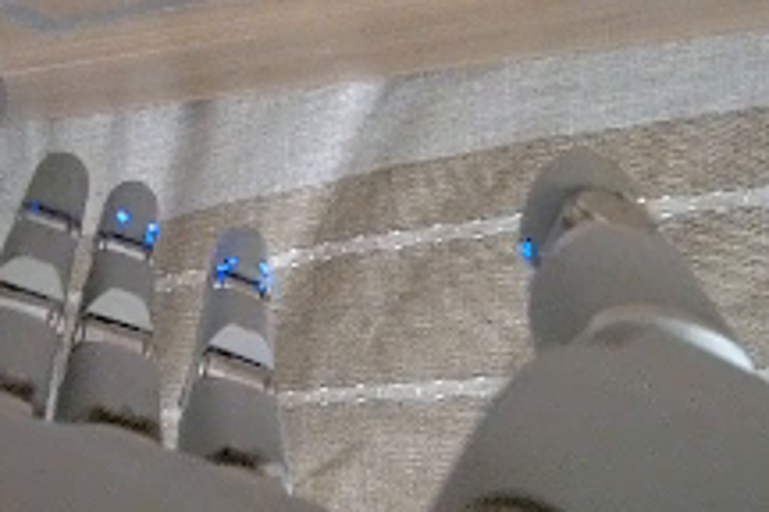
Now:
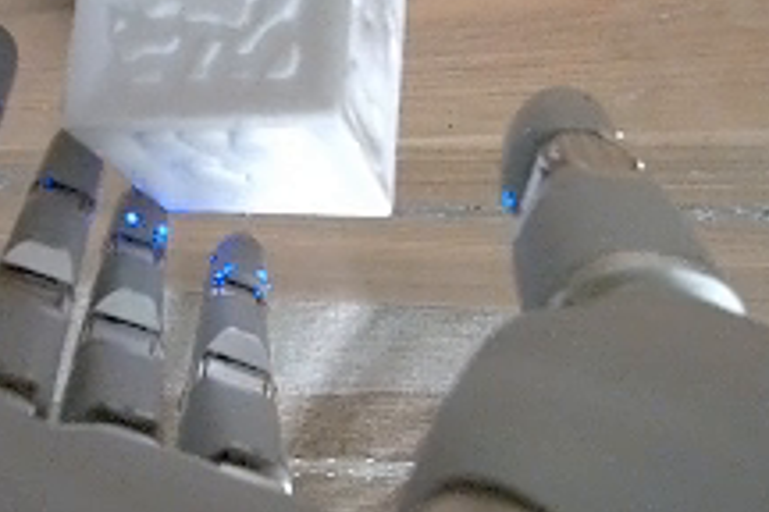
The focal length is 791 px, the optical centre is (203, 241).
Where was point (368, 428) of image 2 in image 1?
[394, 201]
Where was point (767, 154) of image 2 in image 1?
out of view
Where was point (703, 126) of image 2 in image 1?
out of view
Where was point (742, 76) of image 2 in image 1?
out of view
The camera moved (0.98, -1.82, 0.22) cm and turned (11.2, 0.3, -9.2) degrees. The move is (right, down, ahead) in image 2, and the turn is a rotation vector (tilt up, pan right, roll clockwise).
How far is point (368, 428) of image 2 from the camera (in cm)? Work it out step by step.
In image 1: (394, 201)
Lens distortion: small, but non-square pixels can throw off triangulation
Depth ≈ 60.0 cm
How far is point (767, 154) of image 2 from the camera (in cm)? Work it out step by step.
In image 1: out of view, so can't triangulate
Depth ≈ 25.0 cm
